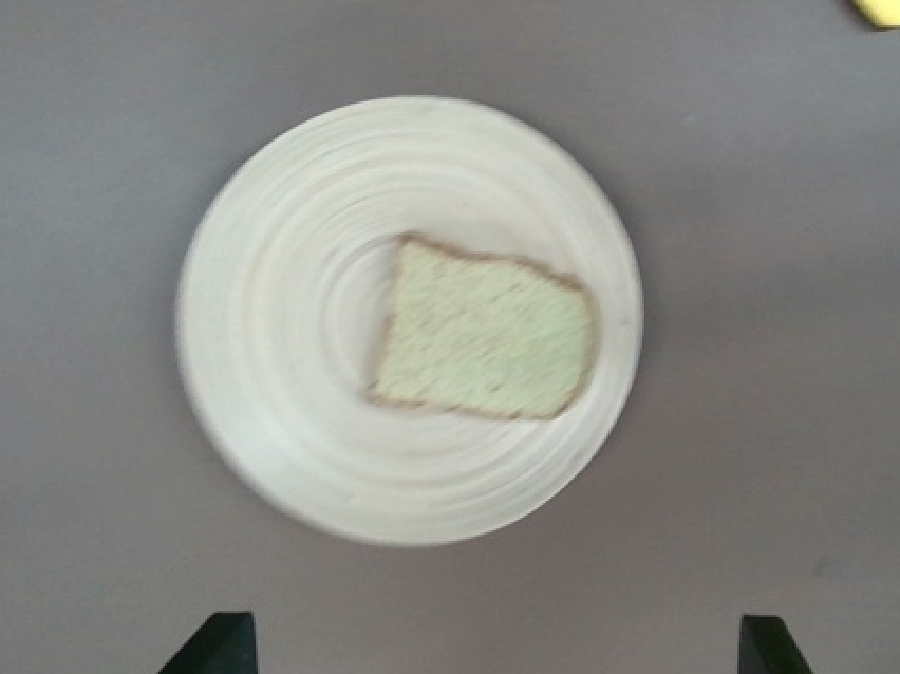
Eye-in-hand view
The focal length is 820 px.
Q1. how wide would u say the plate is
Tell me briefly.
A1. It's about 12.4 inches across.

